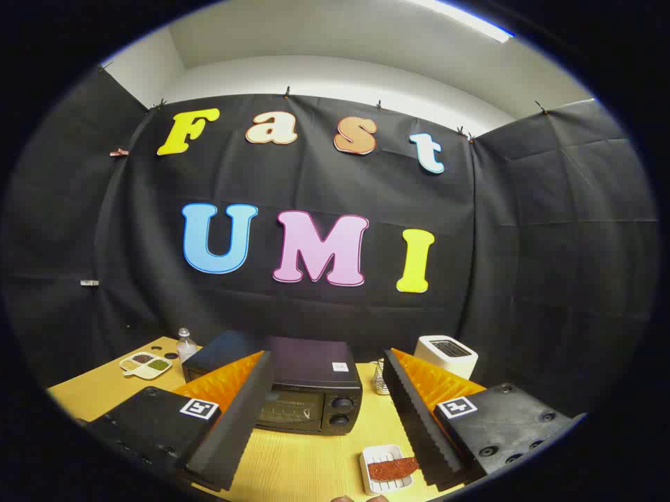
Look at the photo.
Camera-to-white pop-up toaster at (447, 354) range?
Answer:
around 18.9 inches
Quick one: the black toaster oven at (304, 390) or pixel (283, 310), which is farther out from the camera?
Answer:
pixel (283, 310)
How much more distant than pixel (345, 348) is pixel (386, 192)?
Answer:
around 19.3 inches
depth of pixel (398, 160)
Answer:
around 39.4 inches
